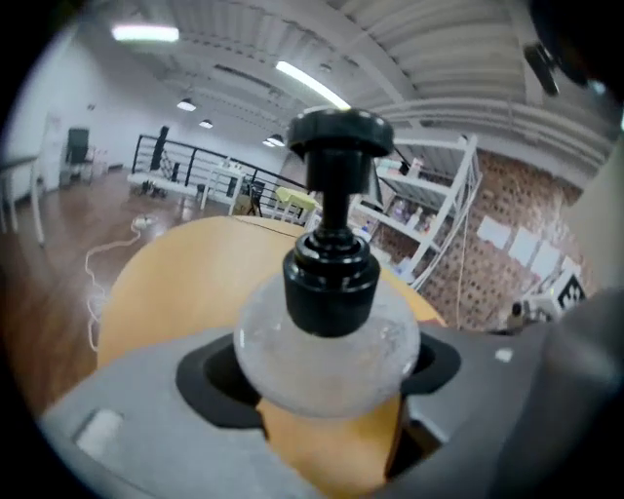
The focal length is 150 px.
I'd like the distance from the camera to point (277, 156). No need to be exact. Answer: 4.9 m
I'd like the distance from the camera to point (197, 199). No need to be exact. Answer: 2.2 m
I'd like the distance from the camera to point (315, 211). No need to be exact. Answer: 2.4 m
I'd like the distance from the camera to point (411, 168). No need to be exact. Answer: 1.1 m
